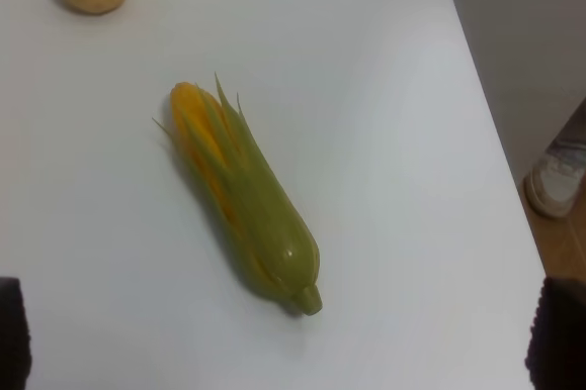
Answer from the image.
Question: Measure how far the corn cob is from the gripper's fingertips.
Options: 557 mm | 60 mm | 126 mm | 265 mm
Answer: 265 mm

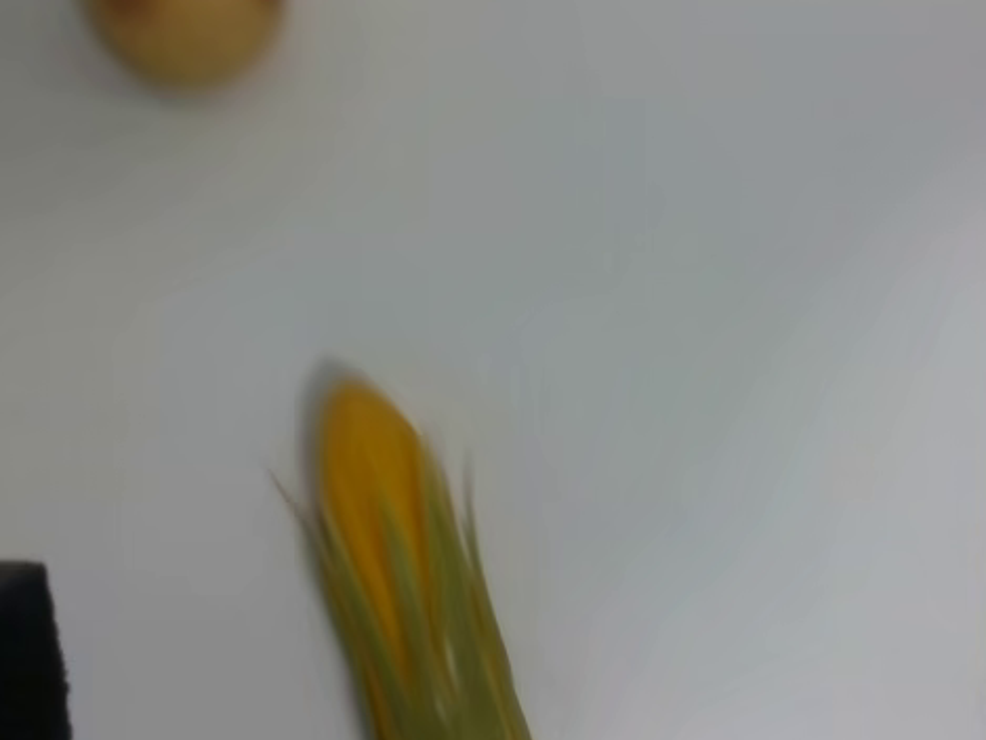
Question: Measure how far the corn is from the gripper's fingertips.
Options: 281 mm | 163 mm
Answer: 281 mm

